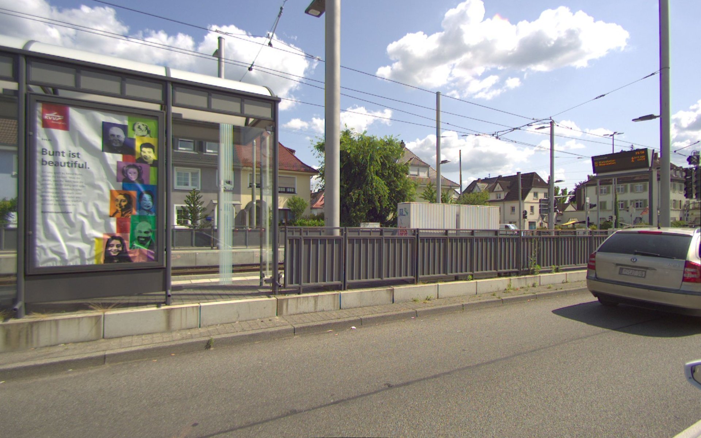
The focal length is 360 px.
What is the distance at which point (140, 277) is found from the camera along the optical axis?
4362mm

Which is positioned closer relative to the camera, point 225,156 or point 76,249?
point 76,249

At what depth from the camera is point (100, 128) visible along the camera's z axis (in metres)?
4.10

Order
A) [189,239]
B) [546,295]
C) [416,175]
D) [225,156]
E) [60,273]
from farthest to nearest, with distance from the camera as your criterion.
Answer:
[416,175]
[189,239]
[546,295]
[225,156]
[60,273]

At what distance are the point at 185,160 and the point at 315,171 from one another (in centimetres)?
1128

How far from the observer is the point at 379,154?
34.5 m

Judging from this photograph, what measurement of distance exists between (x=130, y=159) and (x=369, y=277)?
3.73 metres

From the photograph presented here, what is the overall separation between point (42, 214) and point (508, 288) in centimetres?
738

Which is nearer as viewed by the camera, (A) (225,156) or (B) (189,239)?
(A) (225,156)

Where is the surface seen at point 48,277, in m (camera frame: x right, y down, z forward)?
(-3.30, 0.58, 3.89)

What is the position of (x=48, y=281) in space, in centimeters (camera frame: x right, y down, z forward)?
(-324, 61, 383)

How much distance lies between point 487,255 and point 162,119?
6161mm

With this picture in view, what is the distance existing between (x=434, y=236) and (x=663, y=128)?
10640 mm

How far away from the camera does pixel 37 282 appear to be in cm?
382

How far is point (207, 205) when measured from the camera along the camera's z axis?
29.3 metres

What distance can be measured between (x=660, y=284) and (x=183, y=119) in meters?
7.73

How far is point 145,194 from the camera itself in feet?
14.2

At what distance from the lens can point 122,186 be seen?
13.8ft

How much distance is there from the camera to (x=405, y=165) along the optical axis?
33.9 metres

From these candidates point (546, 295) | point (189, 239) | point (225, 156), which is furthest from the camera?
point (189, 239)

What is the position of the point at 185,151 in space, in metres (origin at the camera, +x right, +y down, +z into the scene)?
(-13.33, -5.38, 28.53)

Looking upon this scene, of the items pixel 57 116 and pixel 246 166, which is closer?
pixel 57 116

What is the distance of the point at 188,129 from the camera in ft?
20.4
